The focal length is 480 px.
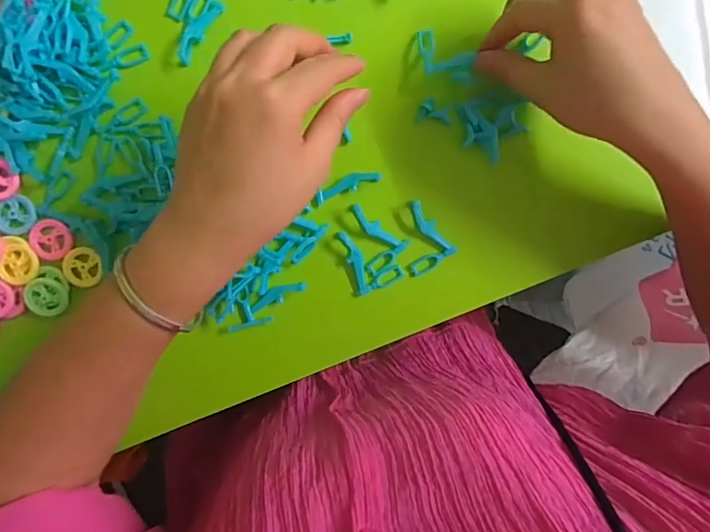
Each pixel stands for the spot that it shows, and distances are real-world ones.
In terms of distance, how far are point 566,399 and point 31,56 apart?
0.474m

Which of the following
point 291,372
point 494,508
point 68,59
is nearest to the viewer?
point 494,508

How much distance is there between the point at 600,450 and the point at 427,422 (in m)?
0.119

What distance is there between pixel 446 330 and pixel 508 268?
8.6 centimetres

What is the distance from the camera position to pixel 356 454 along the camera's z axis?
0.283 m

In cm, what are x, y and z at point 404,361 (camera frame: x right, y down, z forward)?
(4.3, 8.4, 41.8)

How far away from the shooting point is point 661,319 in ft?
1.718

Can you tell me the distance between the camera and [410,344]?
430 millimetres

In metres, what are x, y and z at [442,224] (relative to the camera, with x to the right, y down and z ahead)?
(0.072, -0.034, 0.390)

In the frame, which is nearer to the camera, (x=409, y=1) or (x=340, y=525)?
(x=340, y=525)

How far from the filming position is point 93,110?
33.8 centimetres

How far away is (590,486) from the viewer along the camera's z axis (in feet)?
0.890

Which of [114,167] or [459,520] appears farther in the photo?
[114,167]

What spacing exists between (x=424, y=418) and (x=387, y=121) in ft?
0.701

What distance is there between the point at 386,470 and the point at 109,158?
0.950 ft

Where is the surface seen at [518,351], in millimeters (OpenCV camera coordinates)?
(309, 163, 901)

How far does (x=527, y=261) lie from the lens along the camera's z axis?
0.375 metres

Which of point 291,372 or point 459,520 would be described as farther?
point 291,372

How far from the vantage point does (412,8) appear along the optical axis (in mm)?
354

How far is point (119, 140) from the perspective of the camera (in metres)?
0.346

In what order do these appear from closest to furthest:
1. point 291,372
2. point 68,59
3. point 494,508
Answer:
1. point 494,508
2. point 68,59
3. point 291,372

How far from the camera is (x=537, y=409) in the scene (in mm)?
346

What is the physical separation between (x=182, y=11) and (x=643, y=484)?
42.9 cm
